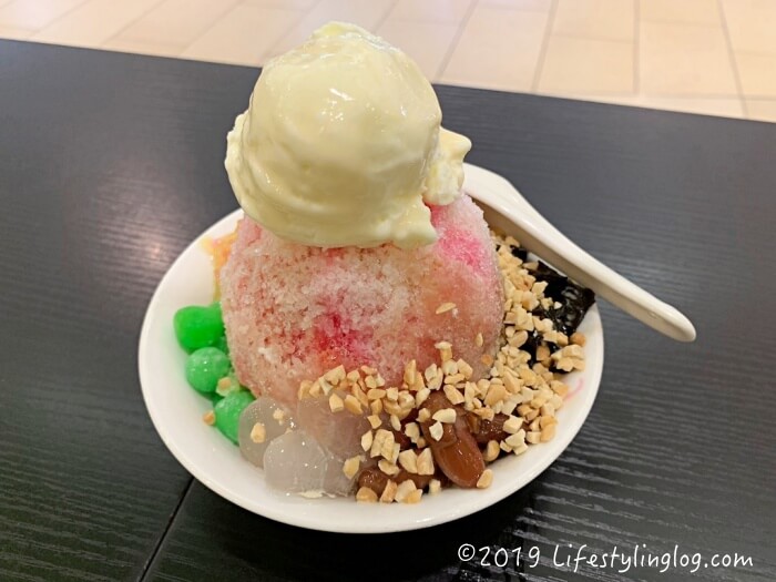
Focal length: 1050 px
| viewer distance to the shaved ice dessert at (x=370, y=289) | 338mm |
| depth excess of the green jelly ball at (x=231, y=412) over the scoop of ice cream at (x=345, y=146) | 48mm |
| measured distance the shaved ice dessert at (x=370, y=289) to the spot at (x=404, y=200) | 32mm |
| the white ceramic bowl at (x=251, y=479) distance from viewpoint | 336mm |
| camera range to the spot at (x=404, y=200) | 326mm |
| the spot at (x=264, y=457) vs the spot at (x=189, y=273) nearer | The spot at (x=264, y=457) |
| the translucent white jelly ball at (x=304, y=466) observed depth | 332mm |
